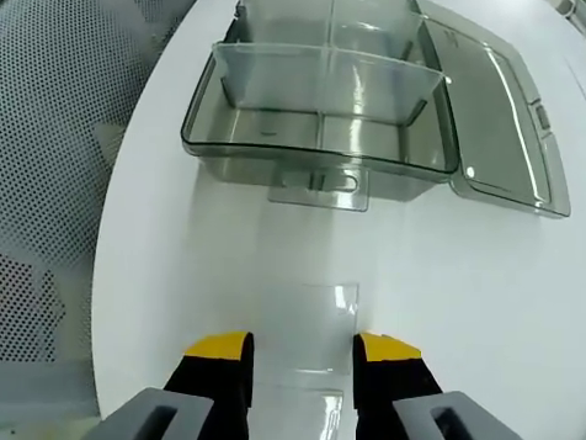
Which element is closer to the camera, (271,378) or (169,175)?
(271,378)

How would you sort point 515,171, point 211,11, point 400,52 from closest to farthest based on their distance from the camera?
1. point 515,171
2. point 400,52
3. point 211,11

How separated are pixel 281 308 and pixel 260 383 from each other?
0.043 metres

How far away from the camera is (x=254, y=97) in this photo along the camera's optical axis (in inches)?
5.43

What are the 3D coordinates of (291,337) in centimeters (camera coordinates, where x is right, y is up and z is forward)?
(-0.1, -5.7, 11.9)

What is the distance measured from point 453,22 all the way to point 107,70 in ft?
0.917

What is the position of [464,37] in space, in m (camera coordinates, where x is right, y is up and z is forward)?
(0.133, 0.144, 0.133)

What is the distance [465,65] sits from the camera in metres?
0.126

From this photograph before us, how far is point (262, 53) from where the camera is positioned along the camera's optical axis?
101mm

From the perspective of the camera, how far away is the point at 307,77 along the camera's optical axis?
116 mm

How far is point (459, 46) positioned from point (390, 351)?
20.3 cm

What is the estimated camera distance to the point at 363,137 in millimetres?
140

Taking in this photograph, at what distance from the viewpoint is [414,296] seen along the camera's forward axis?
12.2 cm

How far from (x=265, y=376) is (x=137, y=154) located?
15.1 cm

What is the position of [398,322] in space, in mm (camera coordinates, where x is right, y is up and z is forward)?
(54, -53, 119)

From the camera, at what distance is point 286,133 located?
14.1 cm

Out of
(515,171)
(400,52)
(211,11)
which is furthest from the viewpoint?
(211,11)

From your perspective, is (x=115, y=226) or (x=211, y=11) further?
(x=211, y=11)

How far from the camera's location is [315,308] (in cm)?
12.2

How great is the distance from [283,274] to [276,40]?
163 millimetres

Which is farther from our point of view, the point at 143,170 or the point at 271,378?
the point at 143,170

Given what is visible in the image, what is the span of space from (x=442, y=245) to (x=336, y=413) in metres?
0.108

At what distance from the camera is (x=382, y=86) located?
0.372 ft
